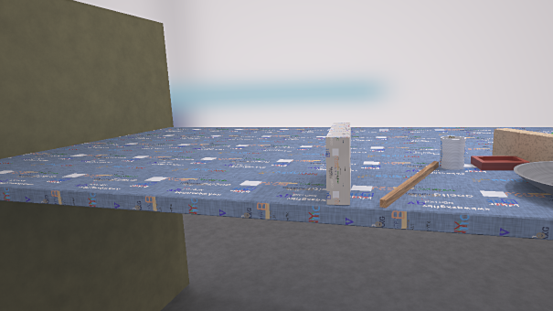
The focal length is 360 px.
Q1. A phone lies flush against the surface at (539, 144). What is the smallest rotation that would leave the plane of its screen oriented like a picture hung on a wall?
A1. approx. 0°

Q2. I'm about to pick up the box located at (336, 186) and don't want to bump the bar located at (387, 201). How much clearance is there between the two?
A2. approx. 0.043m

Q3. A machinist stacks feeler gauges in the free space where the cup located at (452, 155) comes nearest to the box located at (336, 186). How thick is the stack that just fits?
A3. approx. 0.191m

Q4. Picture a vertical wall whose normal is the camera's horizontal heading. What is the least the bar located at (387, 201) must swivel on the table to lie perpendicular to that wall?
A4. approx. 39°

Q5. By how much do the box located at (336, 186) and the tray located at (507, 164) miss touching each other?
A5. approx. 0.261m

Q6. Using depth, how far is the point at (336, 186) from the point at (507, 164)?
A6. approx. 0.399m

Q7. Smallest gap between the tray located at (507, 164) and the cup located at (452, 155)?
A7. approx. 0.026m

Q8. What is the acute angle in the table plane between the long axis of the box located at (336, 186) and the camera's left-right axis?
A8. approx. 78°

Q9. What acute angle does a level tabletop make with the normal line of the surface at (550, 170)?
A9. approx. 57°

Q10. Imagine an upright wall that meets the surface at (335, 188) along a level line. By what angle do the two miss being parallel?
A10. approx. 0°

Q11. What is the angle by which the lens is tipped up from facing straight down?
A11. approx. 79°

